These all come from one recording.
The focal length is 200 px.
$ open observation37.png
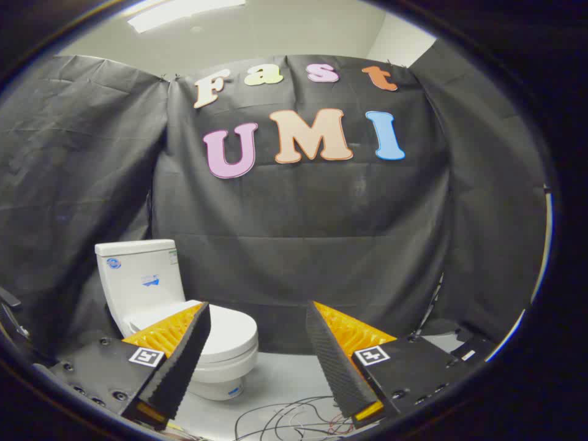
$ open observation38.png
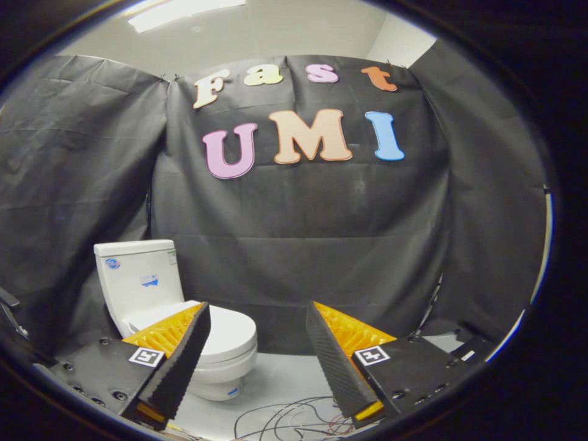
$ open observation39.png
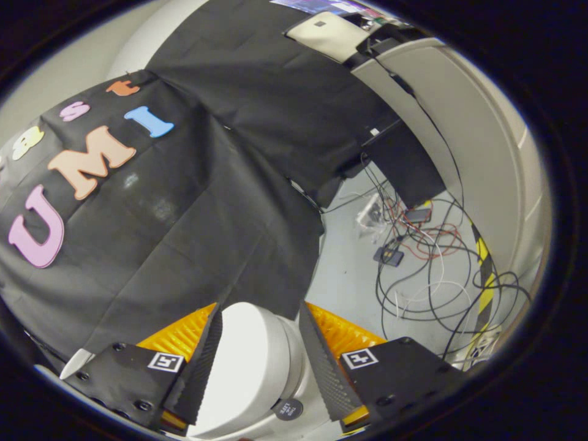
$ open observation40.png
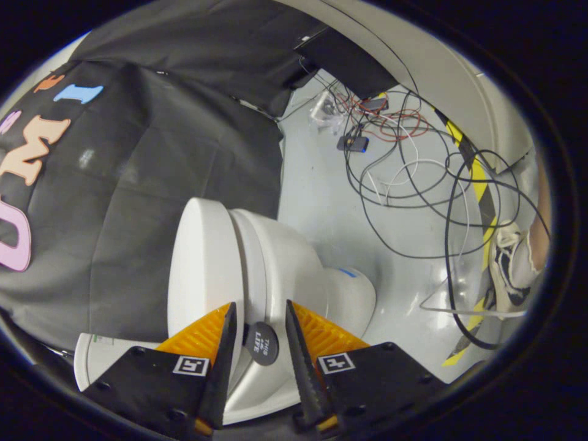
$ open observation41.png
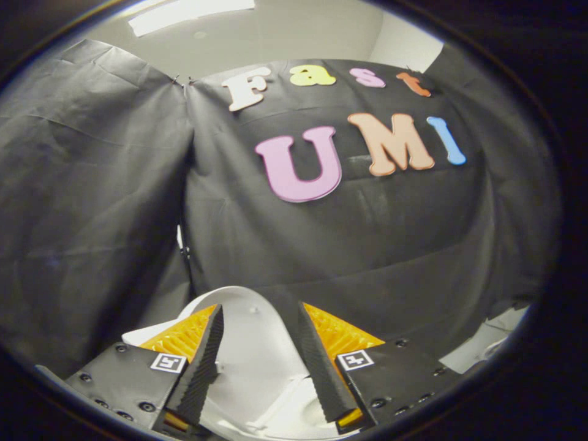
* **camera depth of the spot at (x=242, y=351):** 30.5 cm
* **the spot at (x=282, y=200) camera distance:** 68.7 cm
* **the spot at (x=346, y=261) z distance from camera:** 63.9 cm
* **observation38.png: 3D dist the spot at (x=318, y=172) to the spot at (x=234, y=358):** 81.2 cm
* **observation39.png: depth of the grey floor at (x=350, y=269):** 74.1 cm
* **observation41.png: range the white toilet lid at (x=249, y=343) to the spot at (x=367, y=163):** 71.7 cm
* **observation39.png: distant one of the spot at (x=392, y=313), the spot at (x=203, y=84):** the spot at (x=203, y=84)
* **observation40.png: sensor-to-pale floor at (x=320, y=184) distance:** 68.1 cm
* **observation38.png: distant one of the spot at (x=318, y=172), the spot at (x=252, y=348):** the spot at (x=318, y=172)
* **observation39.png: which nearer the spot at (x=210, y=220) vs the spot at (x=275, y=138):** the spot at (x=210, y=220)
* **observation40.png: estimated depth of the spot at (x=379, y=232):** 46.1 cm
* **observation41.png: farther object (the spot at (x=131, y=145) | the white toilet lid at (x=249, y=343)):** the spot at (x=131, y=145)
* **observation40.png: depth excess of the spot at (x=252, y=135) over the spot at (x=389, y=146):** 41.5 cm
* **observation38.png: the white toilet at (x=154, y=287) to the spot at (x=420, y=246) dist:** 114.4 cm
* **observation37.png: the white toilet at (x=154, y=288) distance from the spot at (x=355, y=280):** 82.6 cm
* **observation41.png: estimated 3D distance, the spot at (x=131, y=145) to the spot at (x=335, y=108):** 78.4 cm
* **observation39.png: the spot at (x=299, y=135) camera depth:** 107.1 cm
